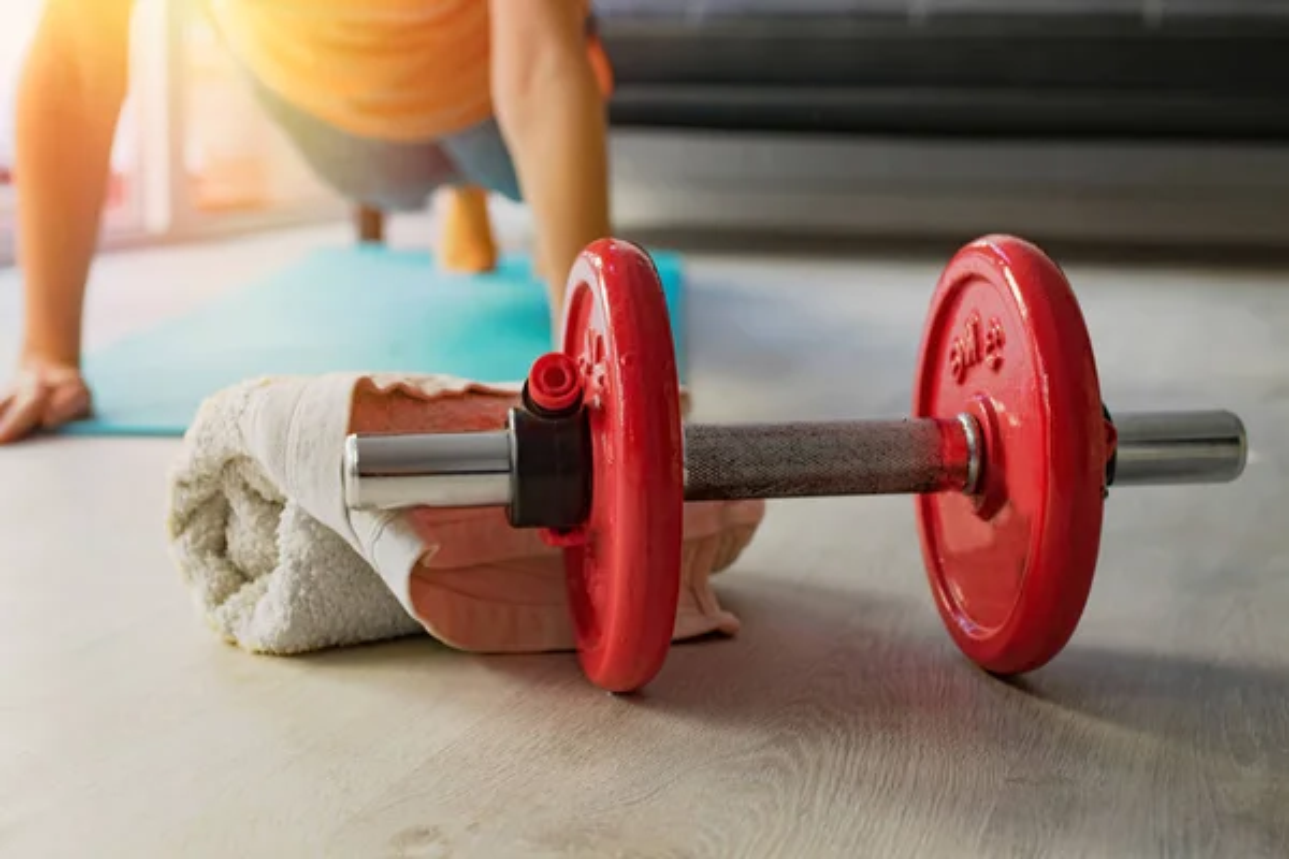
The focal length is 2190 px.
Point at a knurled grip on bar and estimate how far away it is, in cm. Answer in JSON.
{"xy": [828, 458], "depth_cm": 85.9}
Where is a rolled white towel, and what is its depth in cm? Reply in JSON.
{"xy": [379, 559], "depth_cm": 89.2}
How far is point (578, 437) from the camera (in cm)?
82.9
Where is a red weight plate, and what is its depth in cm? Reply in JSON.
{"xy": [624, 467], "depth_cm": 78.8}
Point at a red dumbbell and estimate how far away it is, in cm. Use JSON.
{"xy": [957, 456], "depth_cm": 87.1}
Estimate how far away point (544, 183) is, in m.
1.240
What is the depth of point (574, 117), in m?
1.236
